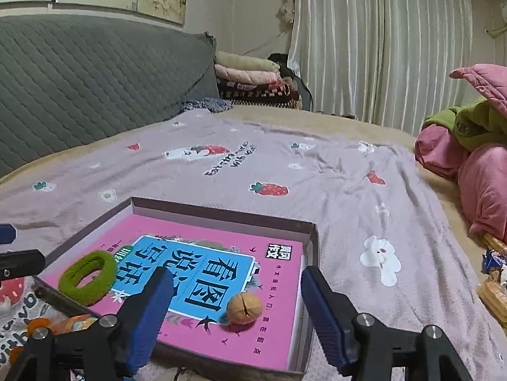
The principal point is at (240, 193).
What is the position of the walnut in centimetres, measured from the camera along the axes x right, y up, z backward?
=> (0.4, -8.7, -19.9)
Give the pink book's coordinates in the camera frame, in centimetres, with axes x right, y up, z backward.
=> (3.9, -8.4, -27.4)
